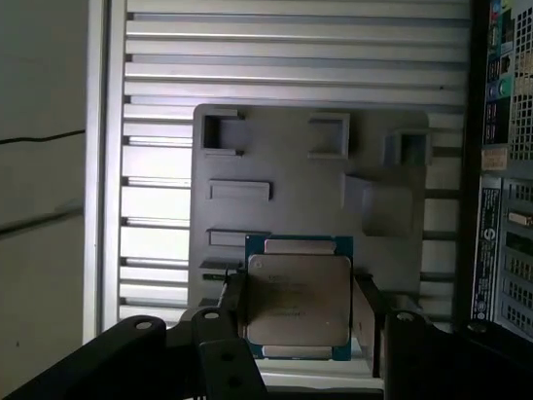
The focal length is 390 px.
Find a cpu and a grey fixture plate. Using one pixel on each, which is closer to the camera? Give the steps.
Cpu: at (298, 298), depth ≈ 15.7 cm
Grey fixture plate: at (317, 197), depth ≈ 35.8 cm
Depths: 15.7 < 35.8
Closer to the camera: cpu
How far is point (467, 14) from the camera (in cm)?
34.9
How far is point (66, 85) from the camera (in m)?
1.219
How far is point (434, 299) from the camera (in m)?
0.362
